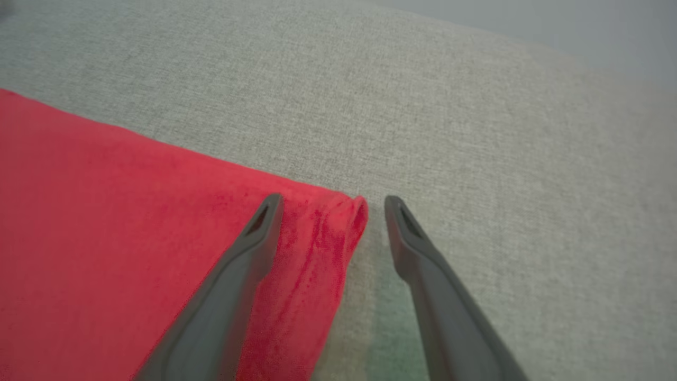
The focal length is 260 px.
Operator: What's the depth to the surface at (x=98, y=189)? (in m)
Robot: 0.107 m
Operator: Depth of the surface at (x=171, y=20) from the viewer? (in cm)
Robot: 16.3 cm
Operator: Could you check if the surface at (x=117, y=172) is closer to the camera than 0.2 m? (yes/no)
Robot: yes
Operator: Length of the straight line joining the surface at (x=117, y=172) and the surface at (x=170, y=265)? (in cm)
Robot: 5.0 cm
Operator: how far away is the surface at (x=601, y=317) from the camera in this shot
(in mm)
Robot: 106 mm
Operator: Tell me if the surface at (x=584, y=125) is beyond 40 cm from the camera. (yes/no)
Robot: no
